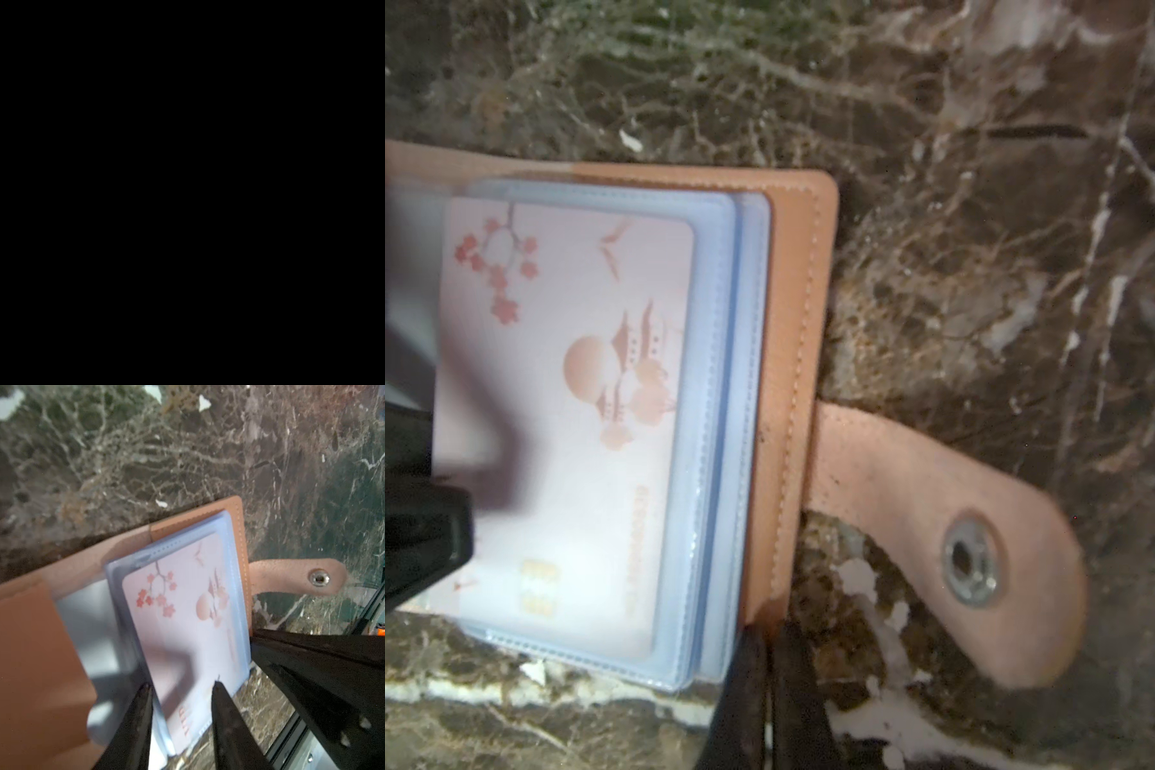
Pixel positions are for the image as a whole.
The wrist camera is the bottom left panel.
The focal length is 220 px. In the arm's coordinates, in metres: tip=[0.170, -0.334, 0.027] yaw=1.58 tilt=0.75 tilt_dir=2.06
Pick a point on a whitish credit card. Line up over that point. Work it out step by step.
Whitish credit card: pixel (188, 617)
Going straight down, the gripper lands at: (172, 690)
Offset right in the image: about 0.008 m
Offset up in the image: about 0.030 m
Image right, in the arm's axes = (cos(yaw), sin(yaw)) = (cos(1.58), sin(1.58)) = (-0.009, 1.000)
Image up, in the arm's axes = (-sin(yaw), cos(yaw)) = (-1.000, -0.009)
Move = offset right * image right + offset up * image up = 0.008 * (-0.009, 1.000) + 0.030 * (-1.000, -0.009) = (-0.030, 0.008) m
Target = tip + move = (0.170, -0.334) + (-0.030, 0.008) = (0.140, -0.326) m
Length of the move = sqrt((-0.030)^2 + 0.008^2) = 0.031 m
Lined up to begin with (within 0.02 m)? 0.031 >= 0.02, so no
